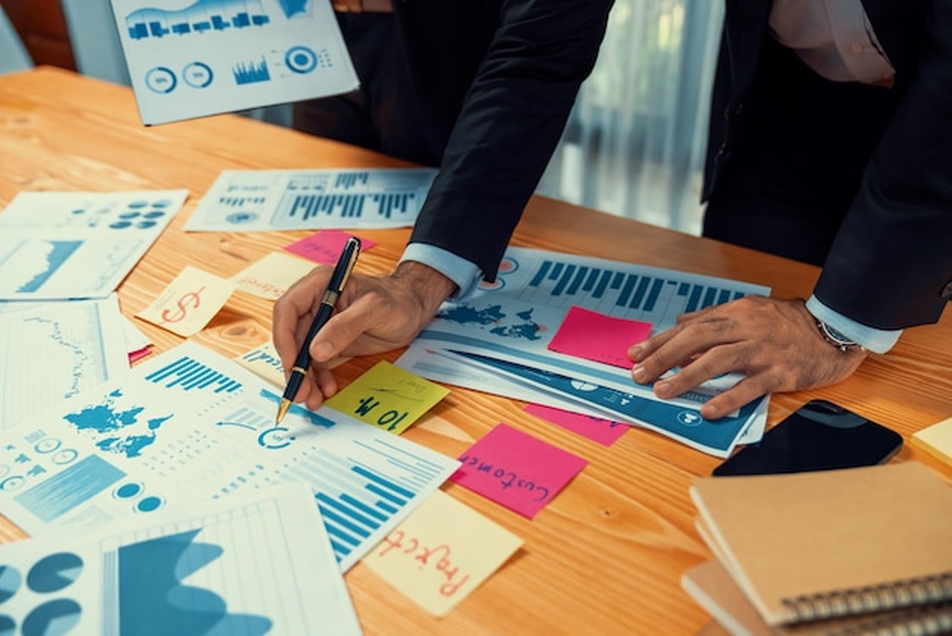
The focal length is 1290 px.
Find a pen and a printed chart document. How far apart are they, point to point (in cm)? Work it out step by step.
Pen: at (320, 323), depth ~ 92.4 cm
Printed chart document: at (581, 382), depth ~ 92.1 cm
Difference across the image ~ 19.2 cm
Depth difference = 92.4 - 92.1 = 0.3 cm
Distance = sqrt(difference across the image**2 + depth difference**2) = sqrt(19.2**2 + 0.3**2) = 19.2 cm
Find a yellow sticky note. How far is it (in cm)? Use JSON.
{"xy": [441, 553], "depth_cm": 77.6}
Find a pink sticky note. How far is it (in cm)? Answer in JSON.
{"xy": [516, 469], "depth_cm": 84.4}
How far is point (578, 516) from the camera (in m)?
0.806
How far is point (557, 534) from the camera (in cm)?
79.3
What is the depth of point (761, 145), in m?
1.279
